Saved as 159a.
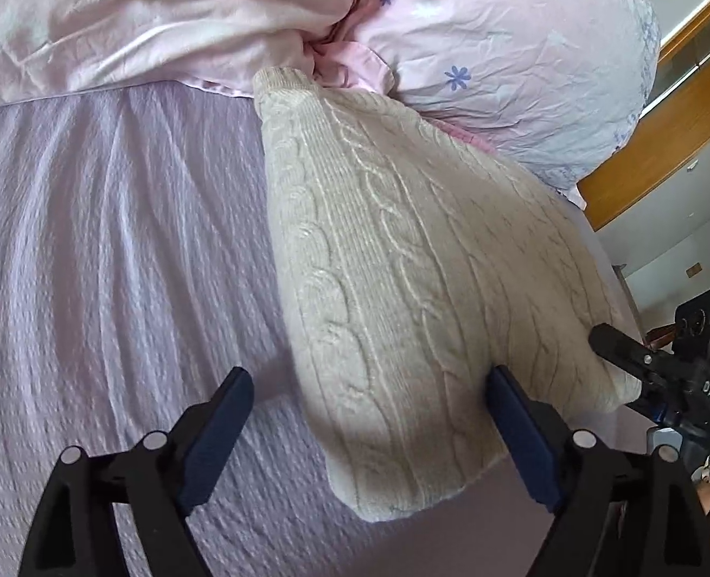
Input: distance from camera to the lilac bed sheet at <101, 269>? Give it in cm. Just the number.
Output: 10.3
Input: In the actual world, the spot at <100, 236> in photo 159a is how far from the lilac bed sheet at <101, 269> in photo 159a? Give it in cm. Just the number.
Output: 1.6
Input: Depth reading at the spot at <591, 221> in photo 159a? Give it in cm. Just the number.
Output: 135.1
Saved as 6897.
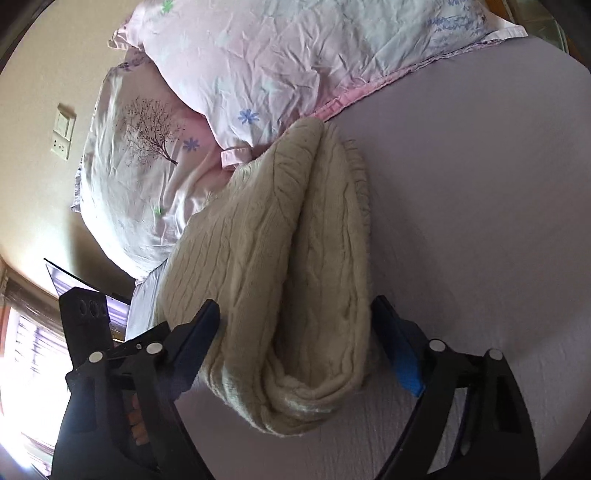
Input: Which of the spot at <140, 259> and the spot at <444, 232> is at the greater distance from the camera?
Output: spot at <140, 259>
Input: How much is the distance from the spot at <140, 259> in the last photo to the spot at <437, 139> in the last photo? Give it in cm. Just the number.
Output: 57.1
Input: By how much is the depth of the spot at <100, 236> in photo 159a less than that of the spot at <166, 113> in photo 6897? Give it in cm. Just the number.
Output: 16.4
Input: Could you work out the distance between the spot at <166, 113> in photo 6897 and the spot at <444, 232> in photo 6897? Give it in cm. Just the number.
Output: 38.0
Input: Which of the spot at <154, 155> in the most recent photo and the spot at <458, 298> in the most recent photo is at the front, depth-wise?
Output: spot at <458, 298> in the most recent photo
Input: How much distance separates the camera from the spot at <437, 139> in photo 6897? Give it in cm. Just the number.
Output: 13.4
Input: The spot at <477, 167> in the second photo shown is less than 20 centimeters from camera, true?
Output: Yes.
